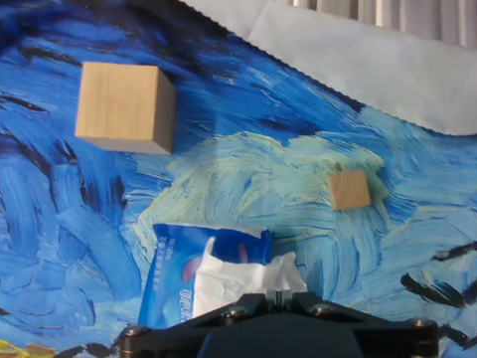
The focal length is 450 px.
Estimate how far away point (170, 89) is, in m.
0.382
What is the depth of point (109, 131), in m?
0.340
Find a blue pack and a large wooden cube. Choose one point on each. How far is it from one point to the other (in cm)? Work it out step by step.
Blue pack: pixel (240, 244), depth ≈ 34.8 cm
Large wooden cube: pixel (126, 114), depth ≈ 34.2 cm
Offset across the image ≈ 13.1 cm
Depth offset = 34.8 - 34.2 = 0.6 cm
Distance = √(offset across the image² + depth offset²) = √(13.1² + 0.6²) = 13.1 cm
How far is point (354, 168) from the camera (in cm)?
39.5
